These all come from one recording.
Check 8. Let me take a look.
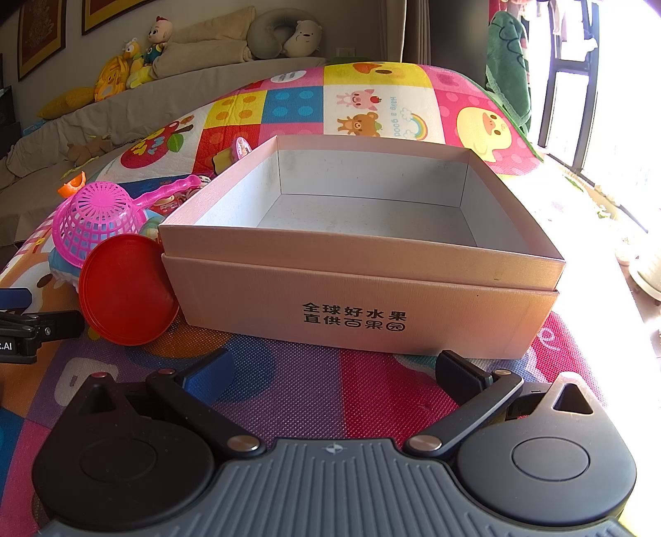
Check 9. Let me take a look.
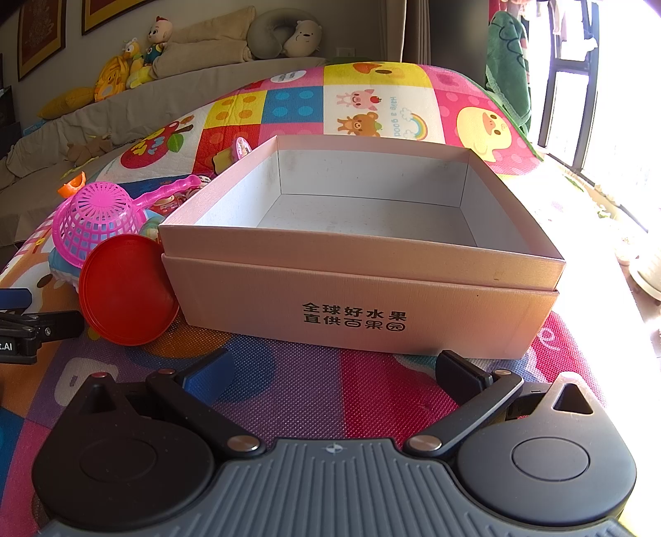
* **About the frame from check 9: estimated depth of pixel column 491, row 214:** 209 millimetres
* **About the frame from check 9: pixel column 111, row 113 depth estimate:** 1049 millimetres
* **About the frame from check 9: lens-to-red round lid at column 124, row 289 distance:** 146 millimetres
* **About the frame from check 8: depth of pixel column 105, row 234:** 165 millimetres
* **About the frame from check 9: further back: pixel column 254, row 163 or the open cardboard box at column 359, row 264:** pixel column 254, row 163
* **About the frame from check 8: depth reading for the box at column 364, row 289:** 137 millimetres
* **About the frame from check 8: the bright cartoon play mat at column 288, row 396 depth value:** 140 millimetres
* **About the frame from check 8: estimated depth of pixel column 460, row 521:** 35 millimetres
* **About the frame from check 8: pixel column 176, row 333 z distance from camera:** 168 millimetres
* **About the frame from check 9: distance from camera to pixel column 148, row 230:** 182 millimetres
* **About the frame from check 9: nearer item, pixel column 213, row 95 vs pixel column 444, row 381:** pixel column 444, row 381
